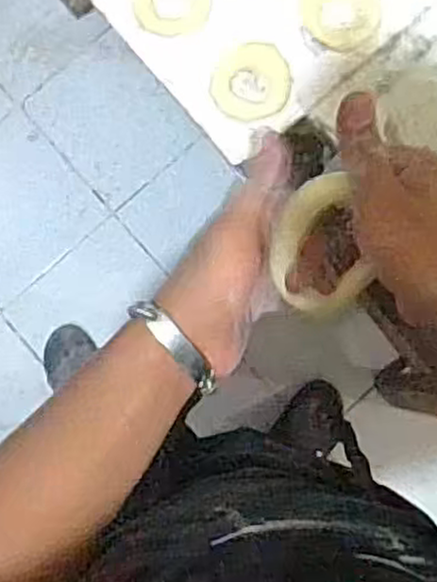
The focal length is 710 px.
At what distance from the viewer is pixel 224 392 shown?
1.431 metres

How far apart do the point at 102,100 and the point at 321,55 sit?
910 millimetres

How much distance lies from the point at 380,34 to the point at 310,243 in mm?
329

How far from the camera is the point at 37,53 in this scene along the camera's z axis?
4.926 feet

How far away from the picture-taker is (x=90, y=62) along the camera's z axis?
4.828 feet

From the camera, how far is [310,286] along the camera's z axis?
414mm

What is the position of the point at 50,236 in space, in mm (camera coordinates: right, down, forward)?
(-354, -118, 1491)

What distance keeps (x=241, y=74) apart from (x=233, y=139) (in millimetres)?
63

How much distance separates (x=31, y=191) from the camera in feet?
4.915

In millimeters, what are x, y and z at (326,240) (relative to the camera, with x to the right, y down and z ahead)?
(62, -30, 409)

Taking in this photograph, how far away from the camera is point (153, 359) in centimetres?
37.8

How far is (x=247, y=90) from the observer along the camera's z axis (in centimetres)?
63.4

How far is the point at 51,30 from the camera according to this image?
1.489m

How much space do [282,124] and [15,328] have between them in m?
1.008

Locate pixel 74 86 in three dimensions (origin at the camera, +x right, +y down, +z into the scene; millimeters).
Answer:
(-304, -433, 1480)

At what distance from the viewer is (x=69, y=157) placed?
148.2cm
